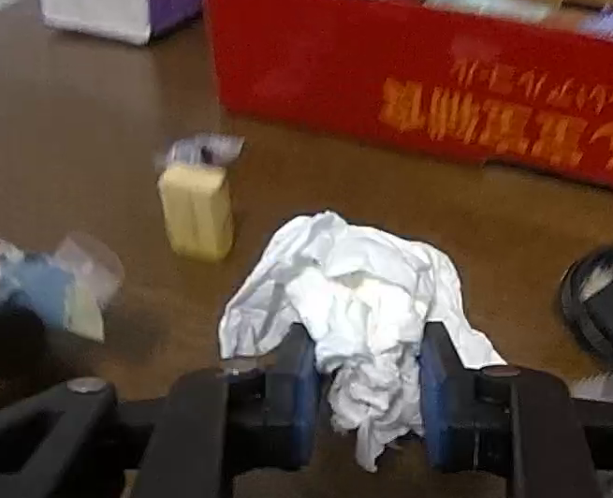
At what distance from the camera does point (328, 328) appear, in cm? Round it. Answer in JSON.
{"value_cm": 13}
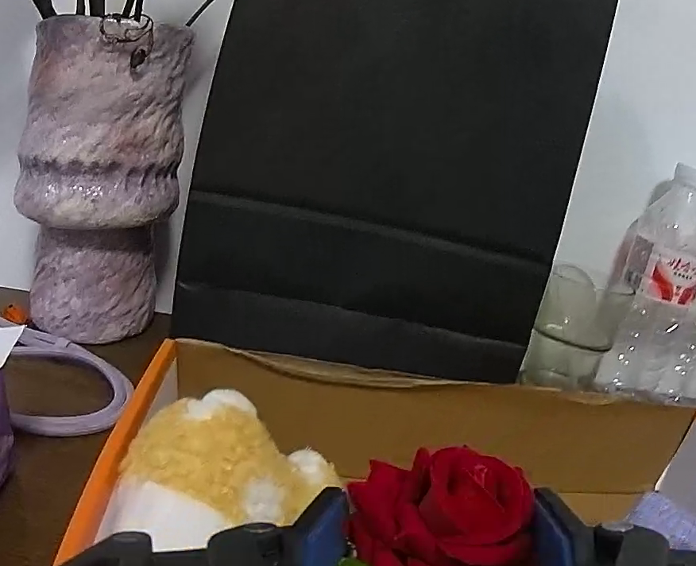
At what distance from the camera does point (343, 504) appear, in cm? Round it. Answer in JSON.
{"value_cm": 13}
